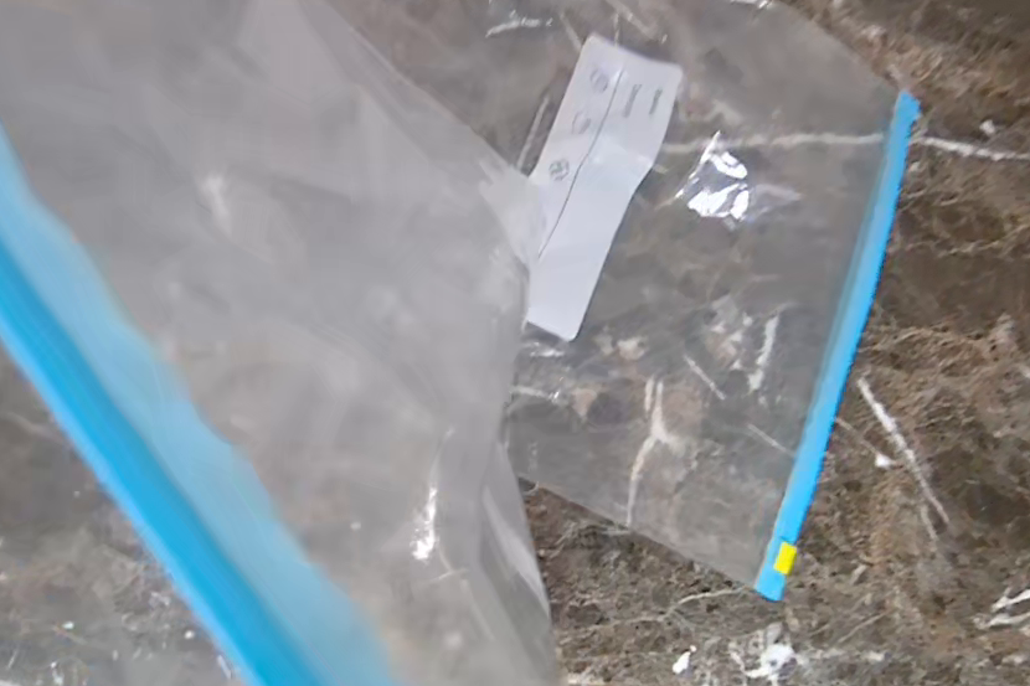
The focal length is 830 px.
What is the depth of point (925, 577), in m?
0.434
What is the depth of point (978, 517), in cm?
44.2
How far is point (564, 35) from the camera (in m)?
0.426
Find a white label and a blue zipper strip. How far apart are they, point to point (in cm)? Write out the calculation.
White label: at (603, 144), depth ≈ 41.9 cm
Blue zipper strip: at (860, 284), depth ≈ 44.0 cm
Difference in the image plane ≈ 15.1 cm
Depth difference = 44.0 - 41.9 = 2.1 cm
Straight-line distance = √(difference in the image plane² + depth difference²) = √(15.1² + 2.1²) = 15.2 cm
